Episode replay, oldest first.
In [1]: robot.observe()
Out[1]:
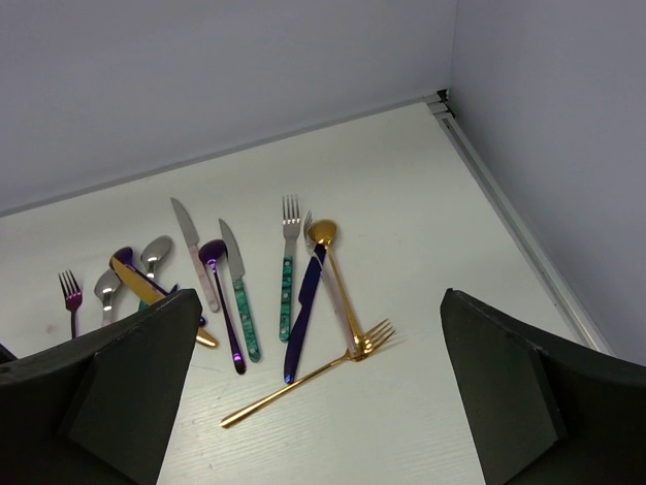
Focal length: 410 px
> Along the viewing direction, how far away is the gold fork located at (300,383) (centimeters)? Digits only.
44.0
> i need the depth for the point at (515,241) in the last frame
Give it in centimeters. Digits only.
50.1
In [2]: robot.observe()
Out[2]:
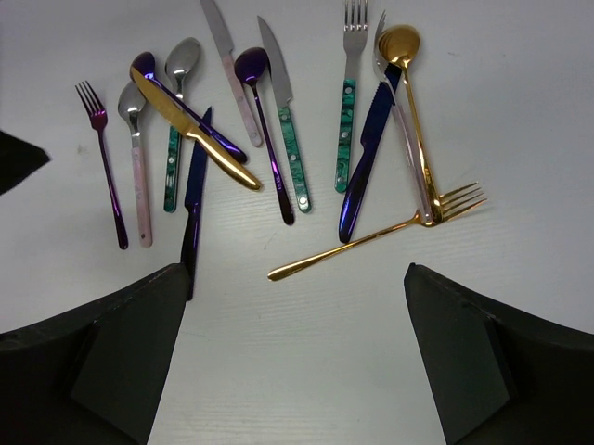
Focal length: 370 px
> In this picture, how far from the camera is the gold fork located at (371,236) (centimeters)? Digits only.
34.4
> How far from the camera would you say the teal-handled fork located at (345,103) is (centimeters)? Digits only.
36.3
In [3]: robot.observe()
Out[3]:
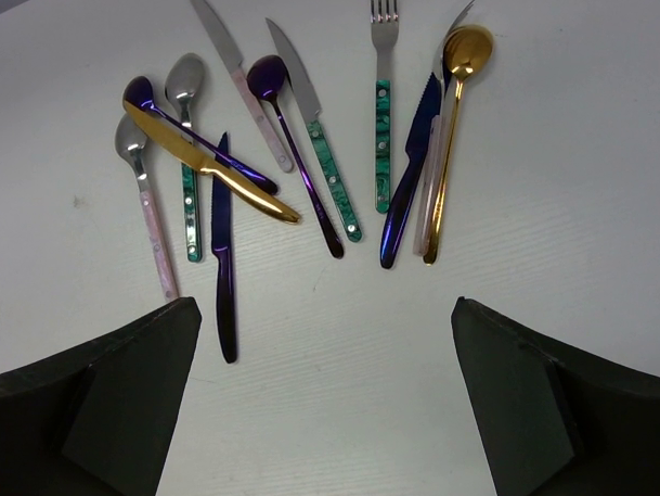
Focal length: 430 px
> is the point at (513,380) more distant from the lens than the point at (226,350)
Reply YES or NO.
NO
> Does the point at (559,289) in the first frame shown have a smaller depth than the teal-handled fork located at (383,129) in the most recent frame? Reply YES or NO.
NO
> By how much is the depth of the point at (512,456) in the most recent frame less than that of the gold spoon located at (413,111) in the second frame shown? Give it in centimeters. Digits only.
24.9
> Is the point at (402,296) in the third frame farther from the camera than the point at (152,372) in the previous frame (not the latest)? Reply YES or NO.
YES
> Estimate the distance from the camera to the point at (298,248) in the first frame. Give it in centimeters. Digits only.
54.8
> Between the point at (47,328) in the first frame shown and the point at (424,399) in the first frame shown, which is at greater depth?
point at (47,328) in the first frame shown
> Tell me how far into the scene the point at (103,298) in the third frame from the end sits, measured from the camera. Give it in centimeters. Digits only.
53.9
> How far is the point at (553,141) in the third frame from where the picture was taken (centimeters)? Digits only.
33.9
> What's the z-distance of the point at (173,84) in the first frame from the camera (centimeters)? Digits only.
60.3
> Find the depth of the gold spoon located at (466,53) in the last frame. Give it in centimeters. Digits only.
35.3
